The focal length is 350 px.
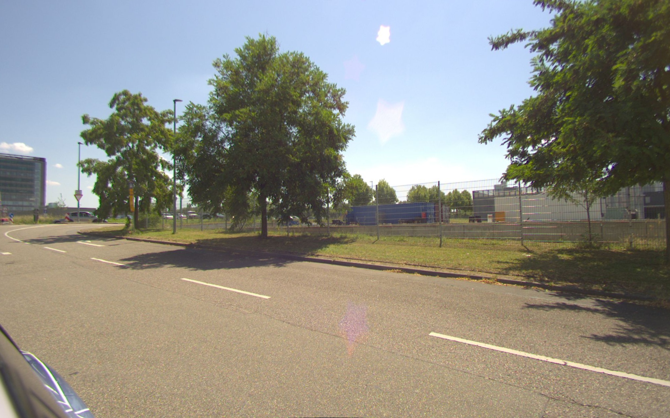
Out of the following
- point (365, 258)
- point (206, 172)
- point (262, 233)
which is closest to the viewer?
point (365, 258)

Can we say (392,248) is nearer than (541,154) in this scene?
No

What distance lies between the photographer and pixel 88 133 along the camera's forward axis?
21189 mm

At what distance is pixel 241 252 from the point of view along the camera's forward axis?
1213 cm

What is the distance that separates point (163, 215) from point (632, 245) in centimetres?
2465

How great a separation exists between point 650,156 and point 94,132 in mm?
25525

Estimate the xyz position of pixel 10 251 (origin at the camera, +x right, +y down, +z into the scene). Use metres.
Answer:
(-12.82, 1.69, 13.97)

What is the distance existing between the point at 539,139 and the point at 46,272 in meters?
13.7

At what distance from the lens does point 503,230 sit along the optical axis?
11915 millimetres

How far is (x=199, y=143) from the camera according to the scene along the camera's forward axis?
14.1 m

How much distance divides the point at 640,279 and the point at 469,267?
2.89m

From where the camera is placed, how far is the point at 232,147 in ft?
43.2

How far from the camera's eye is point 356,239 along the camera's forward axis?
1354 centimetres

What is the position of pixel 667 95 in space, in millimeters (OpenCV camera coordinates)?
(7139, -2304, 7366)

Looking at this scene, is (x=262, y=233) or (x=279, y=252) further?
(x=262, y=233)

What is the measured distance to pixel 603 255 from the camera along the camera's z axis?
830 cm

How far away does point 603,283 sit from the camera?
6297mm

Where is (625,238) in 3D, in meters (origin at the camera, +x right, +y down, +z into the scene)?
(8.29, 0.83, 9.75)

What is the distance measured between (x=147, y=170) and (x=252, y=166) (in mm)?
15044

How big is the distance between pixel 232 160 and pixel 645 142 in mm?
11755

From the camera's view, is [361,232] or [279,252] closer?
[279,252]

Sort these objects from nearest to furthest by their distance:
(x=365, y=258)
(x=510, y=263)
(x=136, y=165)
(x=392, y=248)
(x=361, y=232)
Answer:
(x=510, y=263) → (x=365, y=258) → (x=392, y=248) → (x=361, y=232) → (x=136, y=165)

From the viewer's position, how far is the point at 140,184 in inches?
840
